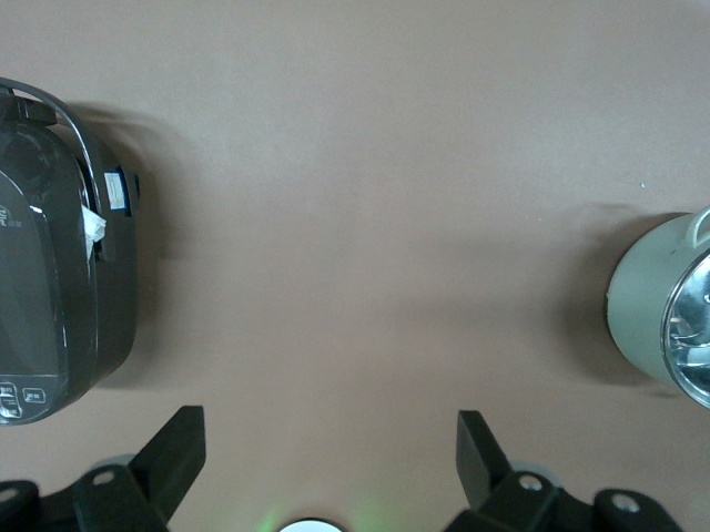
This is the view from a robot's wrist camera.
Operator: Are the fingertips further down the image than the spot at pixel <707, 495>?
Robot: No.
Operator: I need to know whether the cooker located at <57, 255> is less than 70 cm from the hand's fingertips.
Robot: Yes.
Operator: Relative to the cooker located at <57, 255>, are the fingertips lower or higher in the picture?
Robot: Lower.
